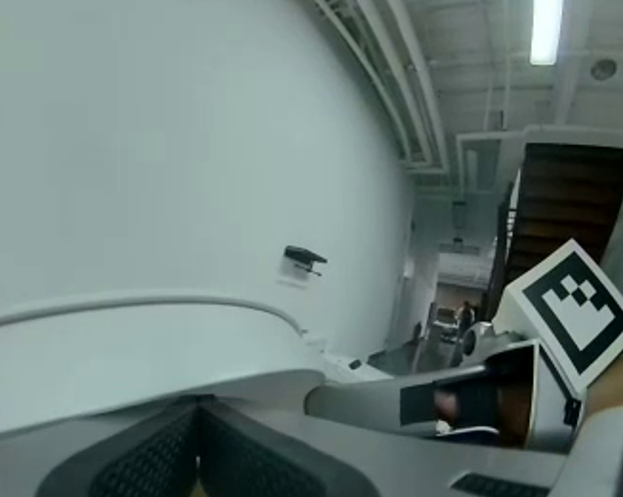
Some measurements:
Input: How far into the scene is point <391, 130>, counting from the camera?
A. 9.9 ft
B. 34.6 ft
C. 64.8 ft
D. 18.5 ft
Output: A.
Input: What's the range from the camera to point <290, 250>?
A. 1.5 ft
B. 2.6 ft
C. 0.9 ft
D. 4.5 ft
Output: D.
Input: What's the camera's distance to point <328, 130>?
A. 10.2 ft
B. 5.7 ft
C. 33.3 ft
D. 18.5 ft
Output: B.
Input: Which one is closer to the lens, point <408, 143> or point <58, 44>, in this image?
A. point <58, 44>
B. point <408, 143>
Output: A.
Input: Which one is farther, camera-wise: point <427, 334> or point <235, 153>?
A. point <235, 153>
B. point <427, 334>
Output: B.
